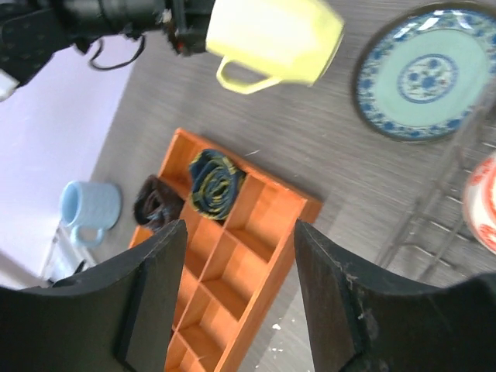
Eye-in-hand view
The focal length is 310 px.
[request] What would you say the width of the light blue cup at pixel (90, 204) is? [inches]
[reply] 4.6
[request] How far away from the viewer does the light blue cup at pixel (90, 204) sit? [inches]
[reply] 23.4
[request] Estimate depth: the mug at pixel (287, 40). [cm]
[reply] 25.9
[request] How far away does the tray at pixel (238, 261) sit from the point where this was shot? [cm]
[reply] 43.2
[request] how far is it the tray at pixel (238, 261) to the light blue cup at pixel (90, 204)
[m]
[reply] 0.343
